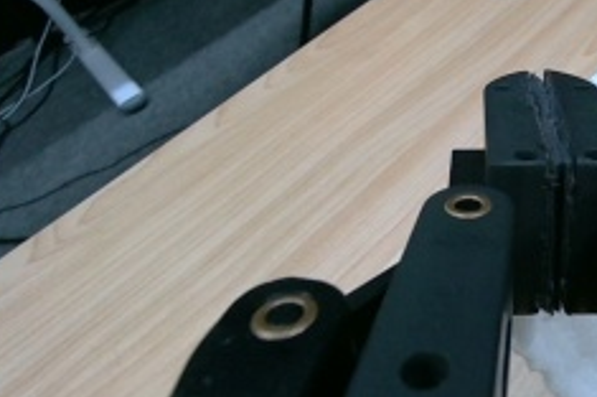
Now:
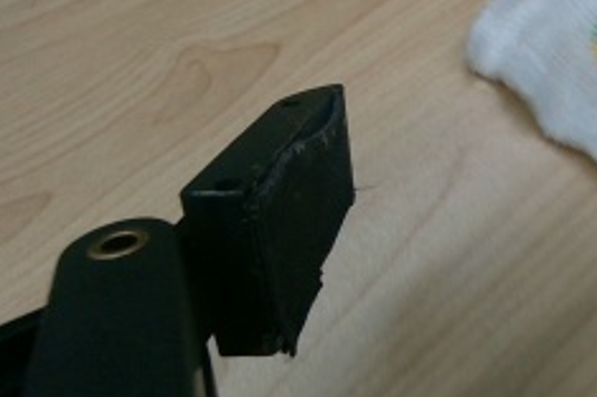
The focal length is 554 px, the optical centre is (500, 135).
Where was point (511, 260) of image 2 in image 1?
out of view
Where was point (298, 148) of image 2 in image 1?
on the gripper
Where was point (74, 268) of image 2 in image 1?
on the gripper
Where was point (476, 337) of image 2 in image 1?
out of view
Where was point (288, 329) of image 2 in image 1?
on the gripper
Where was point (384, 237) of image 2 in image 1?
out of view
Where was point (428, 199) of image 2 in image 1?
out of view
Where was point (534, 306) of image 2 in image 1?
out of view
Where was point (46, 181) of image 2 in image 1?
out of view
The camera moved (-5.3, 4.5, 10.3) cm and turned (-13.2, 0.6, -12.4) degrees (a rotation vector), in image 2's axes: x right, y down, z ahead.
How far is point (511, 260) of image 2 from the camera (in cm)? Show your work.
In image 1: out of view, so can't triangulate
Depth by eye ≈ 12.8 cm
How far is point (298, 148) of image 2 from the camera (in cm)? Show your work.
In image 1: it moves with the camera, so can't triangulate
Depth by eye ≈ 8.0 cm
